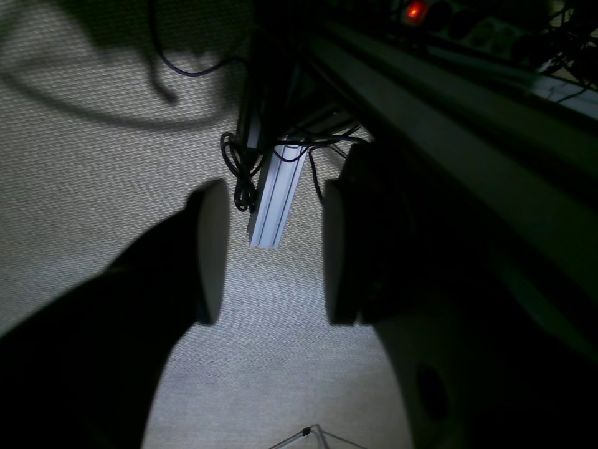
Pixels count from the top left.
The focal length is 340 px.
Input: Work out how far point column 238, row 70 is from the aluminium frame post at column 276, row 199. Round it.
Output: Approx. 21 cm
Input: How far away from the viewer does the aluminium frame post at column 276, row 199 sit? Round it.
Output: Approx. 55 cm
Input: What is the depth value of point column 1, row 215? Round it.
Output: Approx. 60 cm
